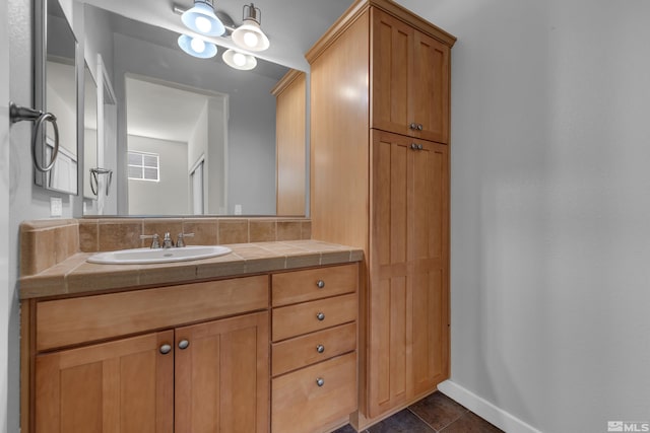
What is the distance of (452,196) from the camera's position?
5.40ft

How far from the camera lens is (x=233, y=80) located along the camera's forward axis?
5.48 ft

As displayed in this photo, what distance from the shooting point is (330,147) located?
63.6 inches

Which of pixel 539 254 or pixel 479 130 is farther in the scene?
pixel 479 130

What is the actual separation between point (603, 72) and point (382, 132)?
0.89 m

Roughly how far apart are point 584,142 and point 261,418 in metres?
1.78

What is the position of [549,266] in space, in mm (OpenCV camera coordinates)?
(1031, 228, 1222)

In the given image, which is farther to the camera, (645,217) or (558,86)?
(558,86)

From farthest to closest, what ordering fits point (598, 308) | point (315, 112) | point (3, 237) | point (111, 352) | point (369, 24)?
point (315, 112) → point (369, 24) → point (598, 308) → point (111, 352) → point (3, 237)

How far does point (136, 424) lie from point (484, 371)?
1625 mm

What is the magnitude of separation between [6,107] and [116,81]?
0.86 meters

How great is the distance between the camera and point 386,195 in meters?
1.37

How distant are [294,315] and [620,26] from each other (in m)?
1.76

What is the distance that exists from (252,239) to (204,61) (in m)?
1.09

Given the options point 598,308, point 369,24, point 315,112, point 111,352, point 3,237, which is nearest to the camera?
point 3,237

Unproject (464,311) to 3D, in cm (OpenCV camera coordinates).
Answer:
(83, 56, 158)

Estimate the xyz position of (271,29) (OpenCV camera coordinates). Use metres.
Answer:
(-0.35, -1.23, 1.75)

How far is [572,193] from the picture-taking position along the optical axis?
45.1 inches

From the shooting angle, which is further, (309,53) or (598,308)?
(309,53)

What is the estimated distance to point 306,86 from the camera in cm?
187

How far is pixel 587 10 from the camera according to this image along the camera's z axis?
3.65 feet

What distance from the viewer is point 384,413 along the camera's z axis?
56.0 inches

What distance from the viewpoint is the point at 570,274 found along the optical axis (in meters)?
1.16
